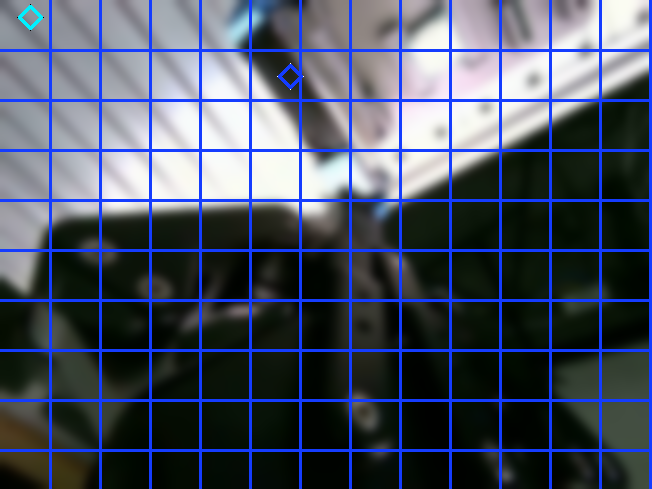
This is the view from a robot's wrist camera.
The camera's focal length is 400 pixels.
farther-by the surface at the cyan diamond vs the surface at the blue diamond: 0.133 m
